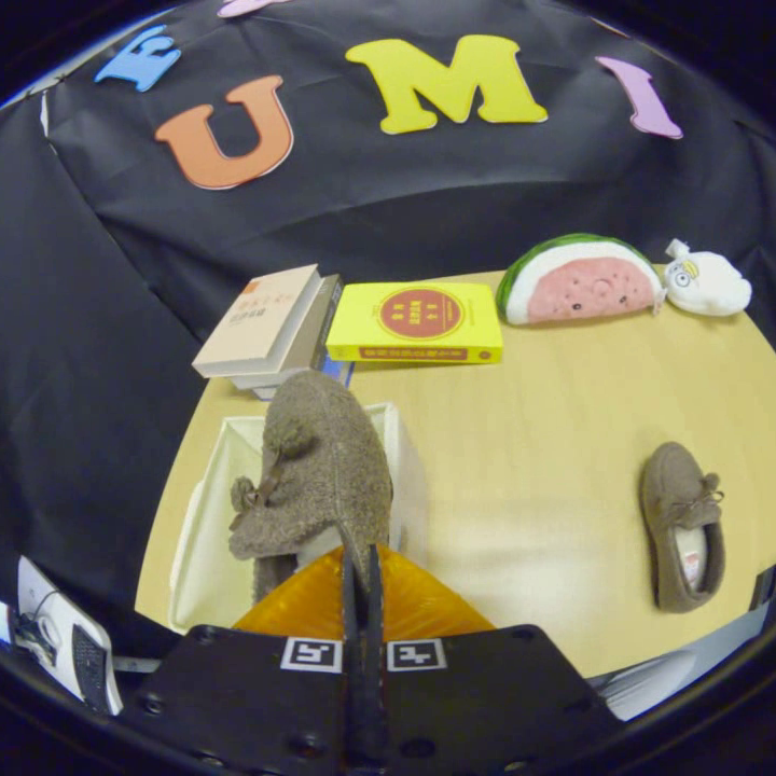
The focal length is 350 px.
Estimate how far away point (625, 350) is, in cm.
46.3
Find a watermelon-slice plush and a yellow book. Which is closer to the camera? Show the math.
Watermelon-slice plush: at (584, 276), depth ≈ 45.0 cm
Yellow book: at (402, 321), depth ≈ 53.8 cm
Comparison: 45.0 < 53.8
Closer to the camera: watermelon-slice plush
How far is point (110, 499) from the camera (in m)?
0.725
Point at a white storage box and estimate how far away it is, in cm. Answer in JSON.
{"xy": [210, 578], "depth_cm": 25.6}
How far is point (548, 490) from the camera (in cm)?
35.2
